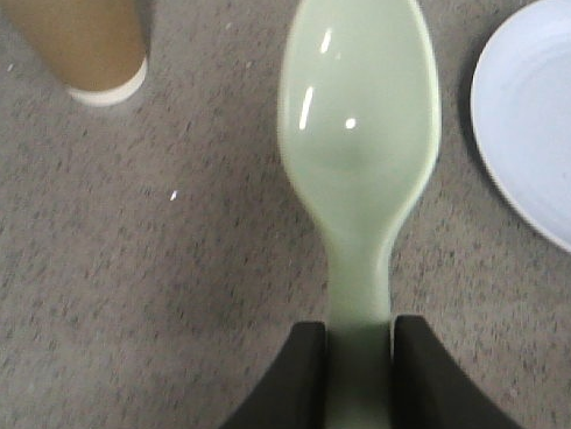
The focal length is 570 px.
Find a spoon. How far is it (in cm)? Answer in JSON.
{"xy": [360, 89], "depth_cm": 17.1}
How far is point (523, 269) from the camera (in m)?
0.377
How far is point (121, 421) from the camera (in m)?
0.318
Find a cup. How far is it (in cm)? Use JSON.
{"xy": [72, 7], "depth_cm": 30.6}
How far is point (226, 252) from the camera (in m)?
0.363
